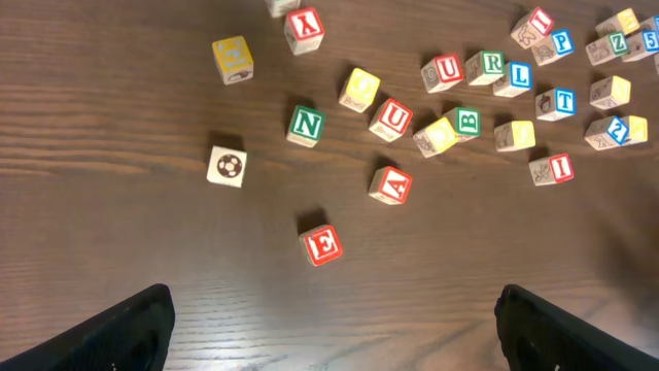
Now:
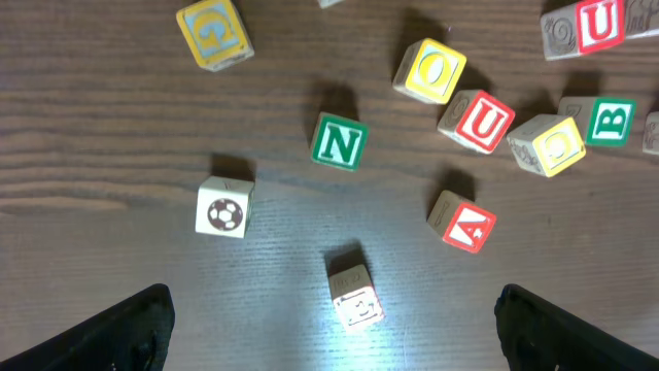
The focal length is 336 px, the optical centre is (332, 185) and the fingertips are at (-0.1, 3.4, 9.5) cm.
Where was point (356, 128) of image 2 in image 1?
[318, 114]
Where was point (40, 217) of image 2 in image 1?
[80, 177]
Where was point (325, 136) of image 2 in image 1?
[298, 118]
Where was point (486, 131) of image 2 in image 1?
[397, 121]
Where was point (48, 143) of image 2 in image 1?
[100, 123]
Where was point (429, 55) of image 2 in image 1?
[359, 77]
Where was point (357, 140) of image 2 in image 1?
[318, 122]
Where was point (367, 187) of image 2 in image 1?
[325, 165]
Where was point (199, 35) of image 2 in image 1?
[224, 55]
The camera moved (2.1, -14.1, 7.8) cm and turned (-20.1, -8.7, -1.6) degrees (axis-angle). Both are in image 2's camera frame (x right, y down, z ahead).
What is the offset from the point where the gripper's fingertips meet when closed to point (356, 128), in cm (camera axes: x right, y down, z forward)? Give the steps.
Match in image 1: (318, 114)
Lens distortion: small
Corrected for the turn = (318, 114) rotated by (20.1, 8.7, 1.6) degrees = (376, -26)
Shift in y = -26 - 128 = -154 px
Pixels from centre = -26 - 185 = -211 px
Depth = (focal length · move down - pixels from centre · move ahead) / shift = (336 · (-14.1) - (-211) · 7.8) / (-154) = (-4737.6 - (-1645.8)) / (-154) = -3091.8 / (-154) = 20.1 cm
Right of the camera = (x - centre x) · depth / focal length = (356 - 332) · 20.1 / 336 = 1.4 cm
Down from the camera = (y - centre y) · depth / focal length = (128 - 185) · 20.1 / 336 = -3.4 cm
From the fingertips = (right, down, depth) - fingertips = (1.4, -3.4, 20.1) - (-0.1, 3.4, 9.5) = (1.5, -6.8, 10.6) cm
Between the fingers? no
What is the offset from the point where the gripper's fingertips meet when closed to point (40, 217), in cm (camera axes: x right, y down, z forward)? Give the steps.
Match in image 1: (80, 177)
Lens distortion: small
Corrected for the turn = (80, 177) rotated by (20.1, 8.7, 1.6) degrees = (140, 53)
Shift in y = 53 - 217 = -164 px
Pixels from centre = 53 - 185 = -132 px
Depth = (focal length · move down - pixels from centre · move ahead) / shift = (336 · (-14.1) - (-132) · 7.8) / (-164) = (-4737.6 - (-1029.6)) / (-164) = -3708 / (-164) = 22.6 cm
Right of the camera ≈ -19.9 cm
Down from the camera ≈ 2.2 cm
From the fingertips = (right, down, depth) - fingertips = (-19.9, 2.2, 22.6) - (-0.1, 3.4, 9.5) = (-19.8, -1.2, 13.1) cm
Between the fingers? no
